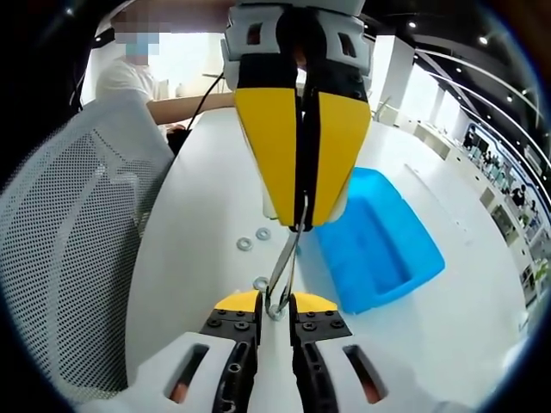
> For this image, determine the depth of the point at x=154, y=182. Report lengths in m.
Approximately 0.240 meters
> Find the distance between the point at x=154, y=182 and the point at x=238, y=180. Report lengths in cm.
Approximately 14.1 centimeters
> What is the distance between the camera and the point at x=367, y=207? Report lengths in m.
Approximately 0.242 meters
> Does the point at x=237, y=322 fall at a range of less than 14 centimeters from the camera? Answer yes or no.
Yes
